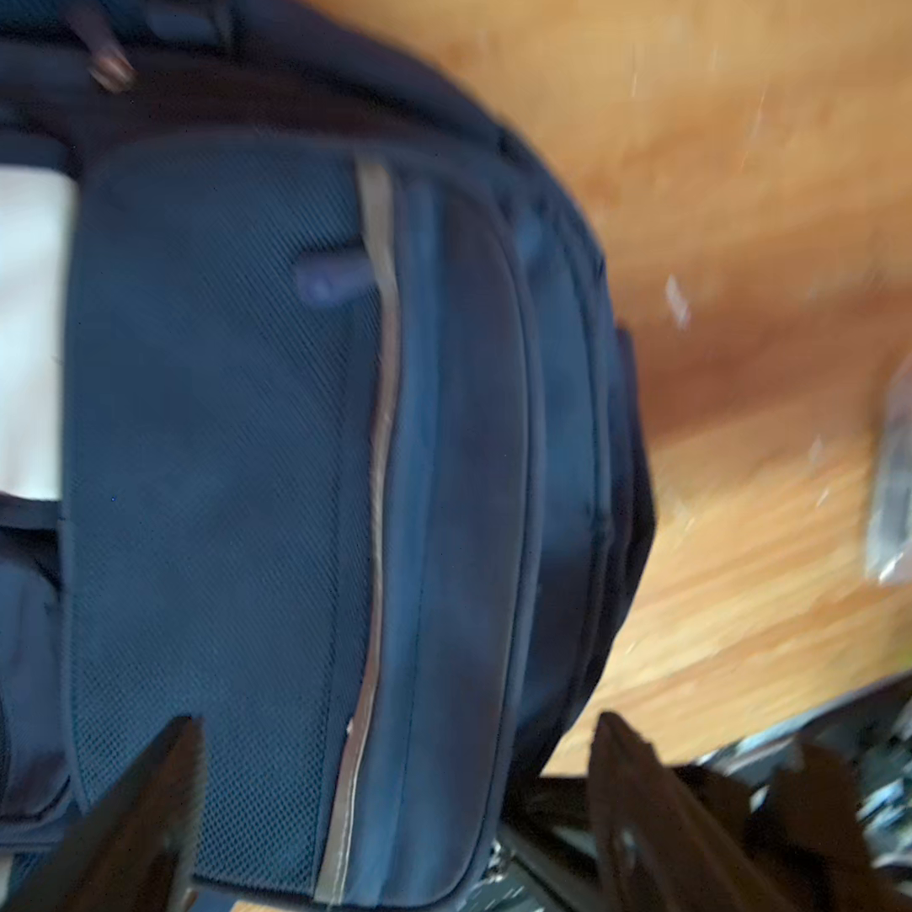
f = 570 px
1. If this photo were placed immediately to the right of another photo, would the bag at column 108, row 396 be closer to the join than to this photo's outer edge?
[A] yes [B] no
A
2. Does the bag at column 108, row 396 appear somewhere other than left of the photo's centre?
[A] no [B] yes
A
